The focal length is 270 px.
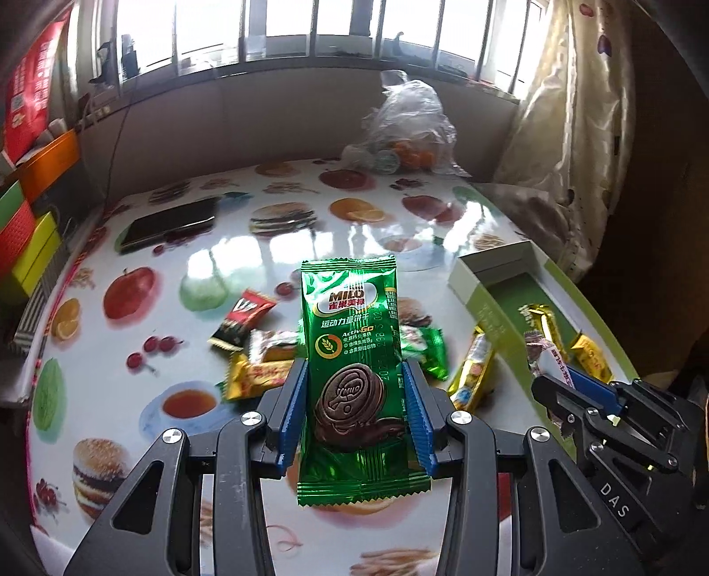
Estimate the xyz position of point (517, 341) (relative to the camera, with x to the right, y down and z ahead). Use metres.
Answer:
(0.146, 0.038, 0.207)

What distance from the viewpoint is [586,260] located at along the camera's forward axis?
50.8 cm

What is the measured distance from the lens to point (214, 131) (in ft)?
1.362

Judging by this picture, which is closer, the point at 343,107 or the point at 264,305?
the point at 264,305

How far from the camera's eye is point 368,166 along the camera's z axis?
1.530 feet

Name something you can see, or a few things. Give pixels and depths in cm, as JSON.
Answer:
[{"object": "table", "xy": [310, 239], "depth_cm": 32.3}, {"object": "green biscuit packet", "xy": [352, 355], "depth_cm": 11.8}]

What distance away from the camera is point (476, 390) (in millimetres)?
187

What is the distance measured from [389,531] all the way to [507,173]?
0.813m

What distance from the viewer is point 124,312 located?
0.227 m

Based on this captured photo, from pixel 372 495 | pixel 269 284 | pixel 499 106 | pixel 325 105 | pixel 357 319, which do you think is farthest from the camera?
pixel 499 106

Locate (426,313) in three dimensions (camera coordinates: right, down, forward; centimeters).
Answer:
(7.2, 1.6, 26.1)

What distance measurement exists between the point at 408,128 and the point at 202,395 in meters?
0.489

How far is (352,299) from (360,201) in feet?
0.982

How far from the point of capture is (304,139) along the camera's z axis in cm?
49.0

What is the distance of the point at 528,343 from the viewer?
0.459 feet

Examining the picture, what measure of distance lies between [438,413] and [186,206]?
1.428ft

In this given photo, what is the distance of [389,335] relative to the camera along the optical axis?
0.400ft

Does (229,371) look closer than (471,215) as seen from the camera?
Yes
